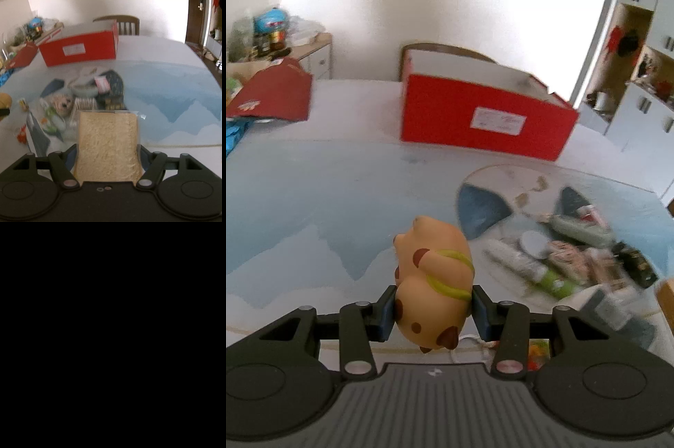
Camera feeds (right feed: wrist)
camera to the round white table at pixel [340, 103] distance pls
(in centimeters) 43.5 centimeters
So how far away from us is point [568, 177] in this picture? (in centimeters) 41.8 centimeters
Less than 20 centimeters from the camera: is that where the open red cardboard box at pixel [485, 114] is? No
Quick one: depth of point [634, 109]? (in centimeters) 182.4 centimeters
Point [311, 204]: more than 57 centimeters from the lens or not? No
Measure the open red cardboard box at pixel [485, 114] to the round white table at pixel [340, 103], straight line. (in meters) 0.287 meters
